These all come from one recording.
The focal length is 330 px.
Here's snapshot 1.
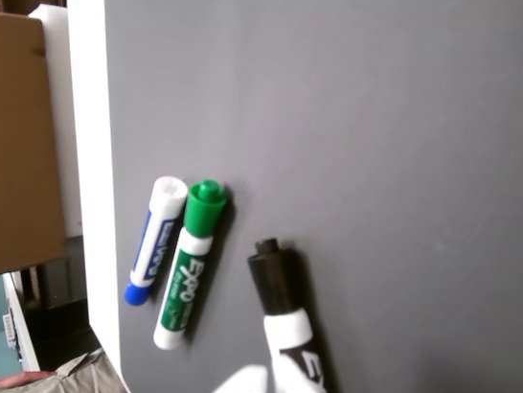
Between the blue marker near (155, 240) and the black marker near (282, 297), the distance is 4.3 inches.
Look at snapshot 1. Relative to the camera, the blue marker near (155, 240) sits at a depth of 7.8 inches.
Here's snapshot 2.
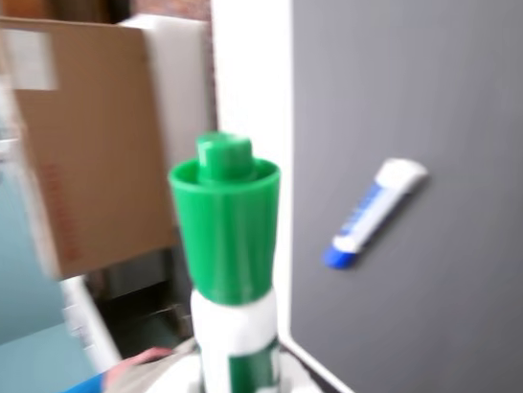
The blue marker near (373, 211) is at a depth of 10.3 inches.
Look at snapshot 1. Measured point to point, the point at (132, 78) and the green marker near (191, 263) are 5.3 inches apart.
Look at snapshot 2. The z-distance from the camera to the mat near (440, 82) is 8.7 inches.
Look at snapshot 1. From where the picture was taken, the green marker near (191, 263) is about 6.6 inches away.
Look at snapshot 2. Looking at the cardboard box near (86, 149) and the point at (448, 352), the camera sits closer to the point at (448, 352).
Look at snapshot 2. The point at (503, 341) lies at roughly 8.8 inches from the camera.
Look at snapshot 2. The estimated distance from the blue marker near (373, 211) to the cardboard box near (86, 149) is 19.7 inches.
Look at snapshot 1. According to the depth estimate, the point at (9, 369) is 90.7 inches from the camera.
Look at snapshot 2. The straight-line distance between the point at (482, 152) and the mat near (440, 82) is 2.1 inches.
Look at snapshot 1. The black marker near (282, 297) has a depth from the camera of 4.7 inches.
